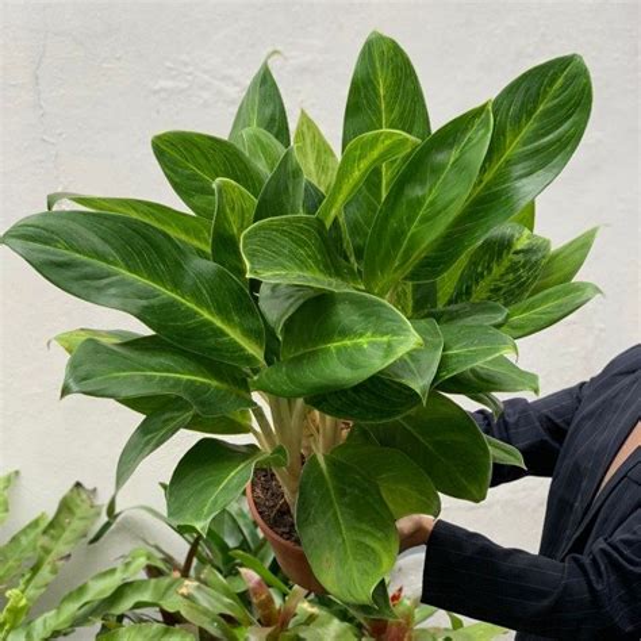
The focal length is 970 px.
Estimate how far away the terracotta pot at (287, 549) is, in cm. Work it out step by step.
Opposite edges: (248, 482), (310, 592)
Actual span ≈ 12.6 cm
Span in the image = √((310 − 248)² + (592 − 482)²) = 126 px
Depth = focal length × actual span ÷ span in the image = 970 × 12.6 ÷ 126 = 97.0 cm
